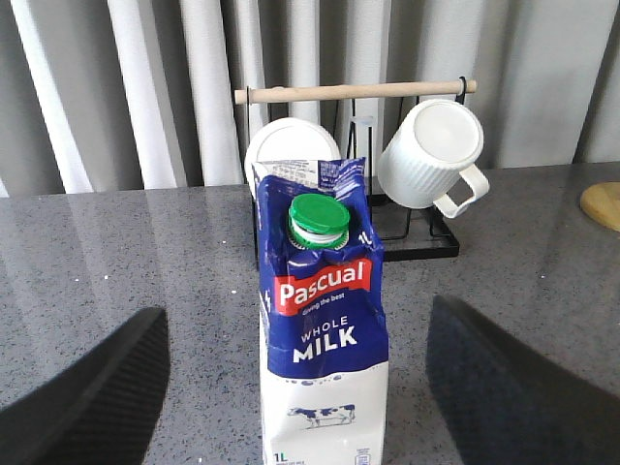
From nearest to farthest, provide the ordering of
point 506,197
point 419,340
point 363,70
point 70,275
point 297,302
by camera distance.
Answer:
point 297,302
point 419,340
point 70,275
point 363,70
point 506,197

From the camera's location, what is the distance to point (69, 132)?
1.996 feet

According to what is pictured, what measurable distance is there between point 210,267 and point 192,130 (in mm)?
236

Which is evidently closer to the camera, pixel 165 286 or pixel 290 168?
pixel 290 168

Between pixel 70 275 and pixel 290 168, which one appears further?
pixel 70 275

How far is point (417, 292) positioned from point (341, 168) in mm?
246

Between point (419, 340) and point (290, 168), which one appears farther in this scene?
point (419, 340)

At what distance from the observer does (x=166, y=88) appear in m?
0.605

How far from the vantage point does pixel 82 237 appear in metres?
0.564

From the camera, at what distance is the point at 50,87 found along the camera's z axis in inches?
22.76

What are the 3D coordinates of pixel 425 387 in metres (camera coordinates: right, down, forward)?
(0.090, 0.139, 0.375)

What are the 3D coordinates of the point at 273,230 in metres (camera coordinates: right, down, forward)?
(-0.018, 0.009, 0.229)

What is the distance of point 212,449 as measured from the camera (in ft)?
1.089

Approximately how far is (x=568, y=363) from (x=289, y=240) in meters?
0.298

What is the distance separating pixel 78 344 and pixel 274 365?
0.841 ft

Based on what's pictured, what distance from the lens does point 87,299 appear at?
0.470m

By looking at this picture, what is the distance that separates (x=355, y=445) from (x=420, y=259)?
0.856ft

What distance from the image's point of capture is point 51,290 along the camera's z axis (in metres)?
0.484

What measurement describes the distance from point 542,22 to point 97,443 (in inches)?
27.00

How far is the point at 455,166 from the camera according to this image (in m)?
0.430

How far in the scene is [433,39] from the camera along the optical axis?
605 millimetres

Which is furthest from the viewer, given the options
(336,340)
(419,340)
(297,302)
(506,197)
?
(506,197)

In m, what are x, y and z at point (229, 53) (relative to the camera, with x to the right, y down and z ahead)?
(-0.100, -0.193, 0.584)
